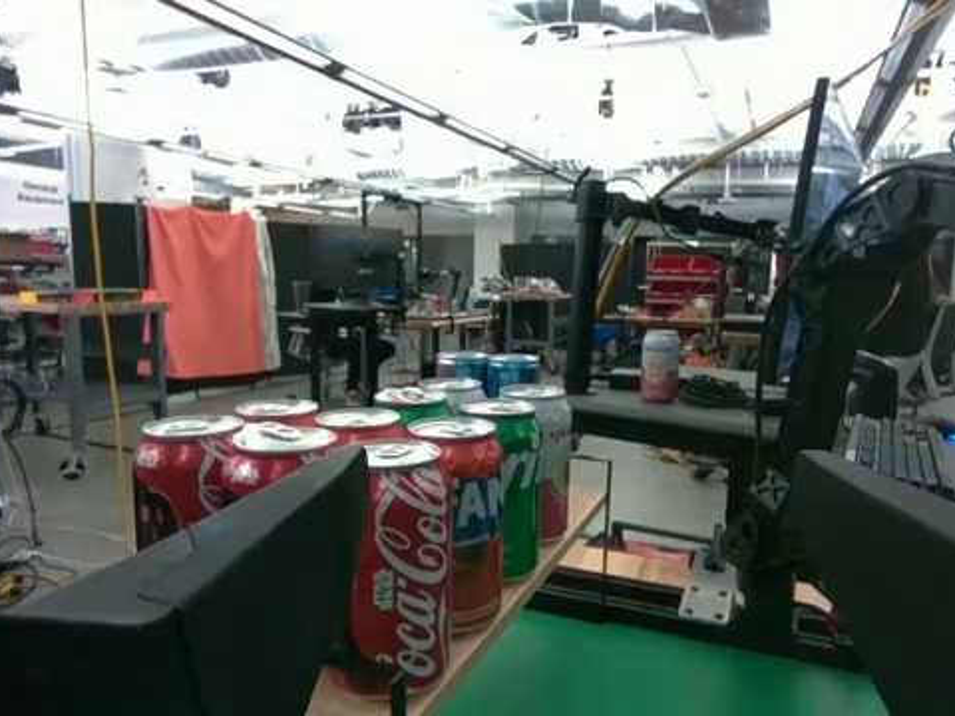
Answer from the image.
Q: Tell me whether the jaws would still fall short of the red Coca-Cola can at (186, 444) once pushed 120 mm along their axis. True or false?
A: true
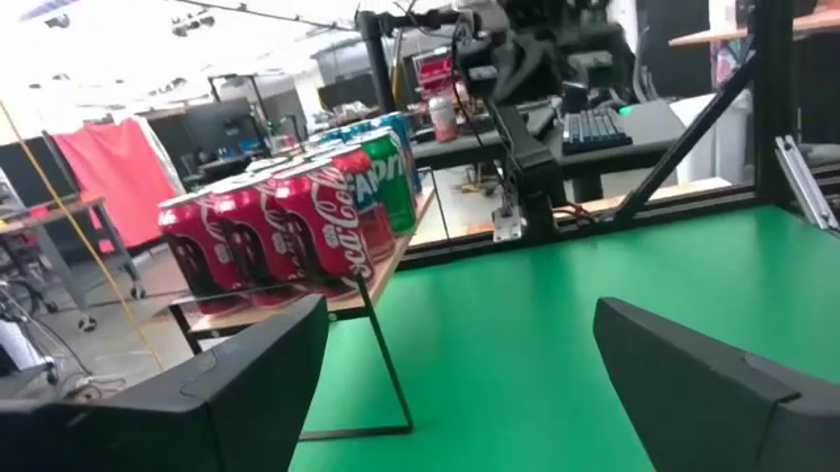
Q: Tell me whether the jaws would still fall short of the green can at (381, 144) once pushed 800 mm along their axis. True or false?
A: false
